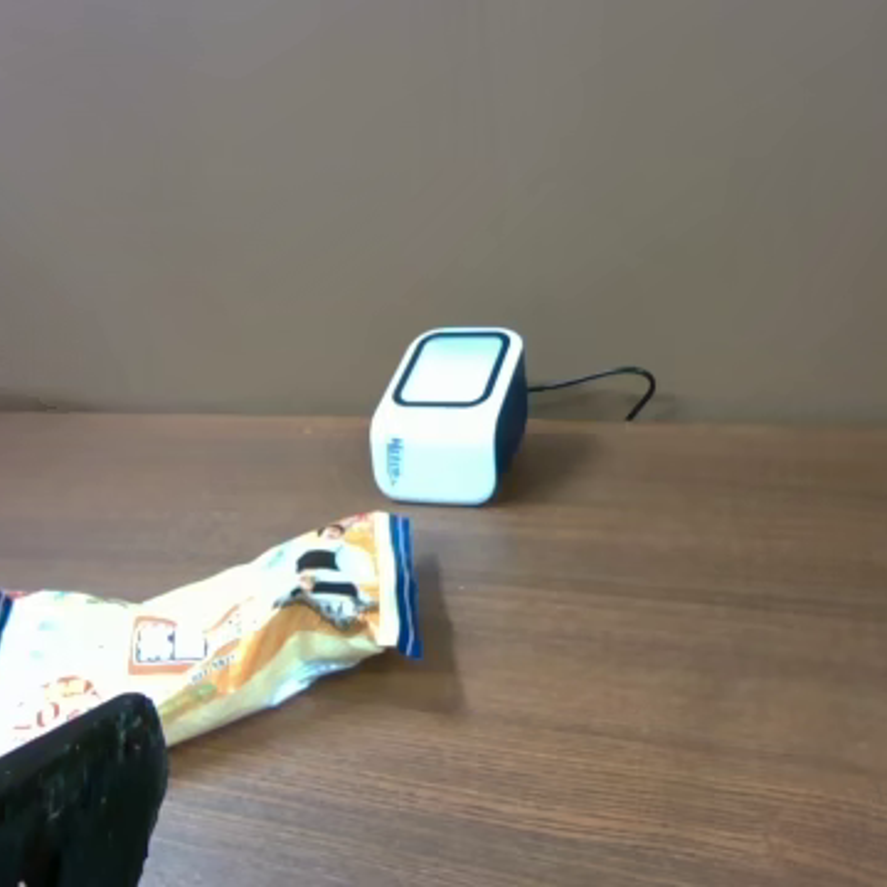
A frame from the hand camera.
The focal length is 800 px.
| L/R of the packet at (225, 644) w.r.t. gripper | Left |
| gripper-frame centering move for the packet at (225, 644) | 15 cm to the left, 16 cm down |
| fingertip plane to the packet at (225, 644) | 22 cm |
